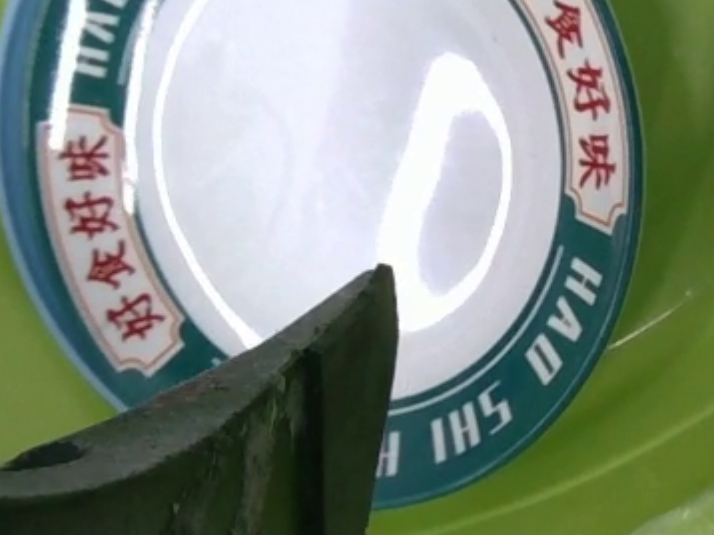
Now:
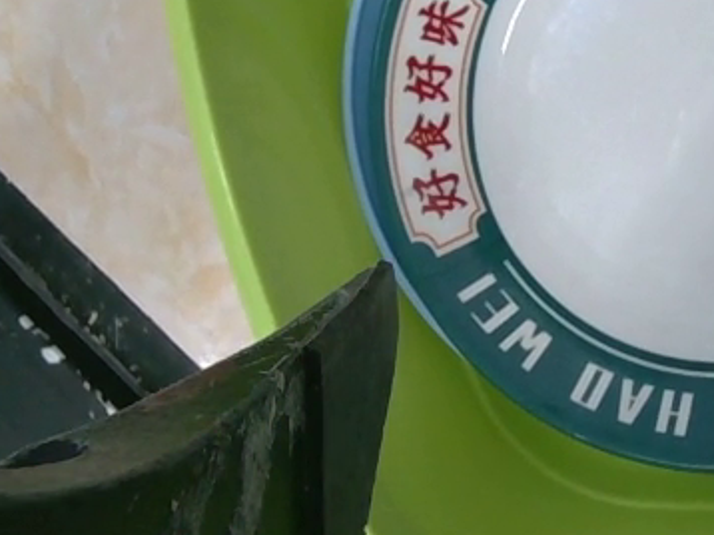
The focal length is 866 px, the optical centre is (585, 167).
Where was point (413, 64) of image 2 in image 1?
[72, 206]
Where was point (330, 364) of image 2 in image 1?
on the gripper
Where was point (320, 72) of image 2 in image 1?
out of view
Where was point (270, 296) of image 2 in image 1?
out of view
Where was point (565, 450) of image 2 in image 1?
hidden
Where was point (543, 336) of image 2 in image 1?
hidden
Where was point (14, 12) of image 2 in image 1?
out of view
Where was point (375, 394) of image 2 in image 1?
on the gripper
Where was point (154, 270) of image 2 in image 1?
out of view
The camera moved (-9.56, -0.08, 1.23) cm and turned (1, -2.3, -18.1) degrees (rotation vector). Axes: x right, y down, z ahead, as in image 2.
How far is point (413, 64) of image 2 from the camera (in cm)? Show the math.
In image 1: (72, 206)
Lens distortion: small
Without the rotation = (72, 206) rotated by (-1, 2.3, 18.1) degrees = (128, 68)
Disparity in x = 128 − 413 = -285 px
Pixels from centre = 128 − 585 = -457 px
Depth = (focal length × move right − pixels from centre × move ahead) ÷ disparity = (866 × (-9.56) − (-457) × 1.23) ÷ (-285) = (-8278.96 − (-562.11)) ÷ (-285) = -7716.85 ÷ (-285) = 27.1 cm
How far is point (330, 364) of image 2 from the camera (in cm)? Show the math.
In image 1: it moves with the camera, so can't triangulate
Depth by eye ≈ 10.6 cm
